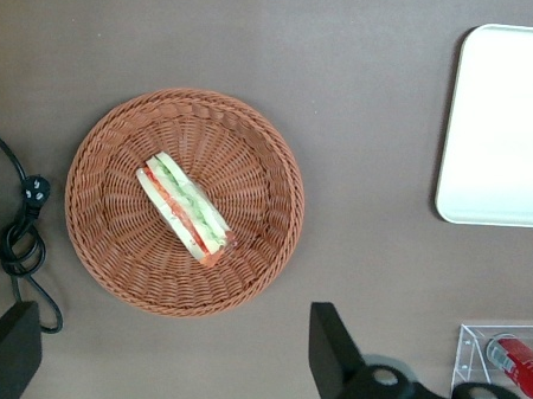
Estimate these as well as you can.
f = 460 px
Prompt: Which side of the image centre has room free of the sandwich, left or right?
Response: Right.

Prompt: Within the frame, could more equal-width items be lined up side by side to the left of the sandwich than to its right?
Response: No.

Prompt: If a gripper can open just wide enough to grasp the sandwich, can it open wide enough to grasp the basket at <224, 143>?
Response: No.

